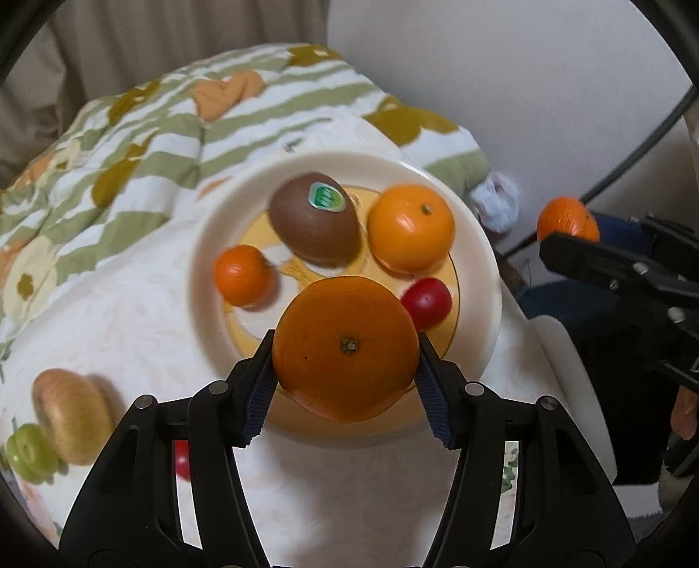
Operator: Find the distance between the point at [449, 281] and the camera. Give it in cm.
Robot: 18.3 centimetres
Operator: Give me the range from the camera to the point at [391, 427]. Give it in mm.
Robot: 119 millimetres
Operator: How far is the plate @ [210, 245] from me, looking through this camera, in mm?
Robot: 159 millimetres
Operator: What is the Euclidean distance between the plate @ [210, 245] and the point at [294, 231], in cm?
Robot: 5.9 centimetres
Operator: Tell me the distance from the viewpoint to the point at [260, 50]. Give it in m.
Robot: 0.728 metres
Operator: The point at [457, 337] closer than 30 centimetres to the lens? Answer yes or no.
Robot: yes
